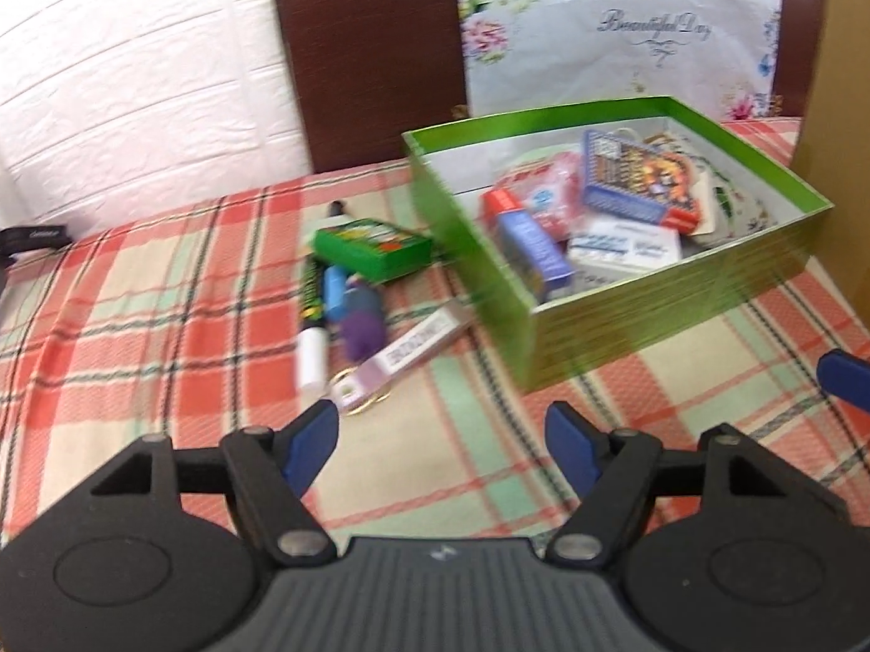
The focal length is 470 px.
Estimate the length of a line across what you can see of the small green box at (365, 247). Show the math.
True size: about 7.4 cm
Edges: (317, 230), (422, 267)
Apparent size = sqrt((422 - 317)^2 + (267 - 230)^2) = 111 px
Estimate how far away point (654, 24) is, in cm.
41.6
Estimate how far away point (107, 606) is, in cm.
3.9
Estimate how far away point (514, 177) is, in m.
0.33
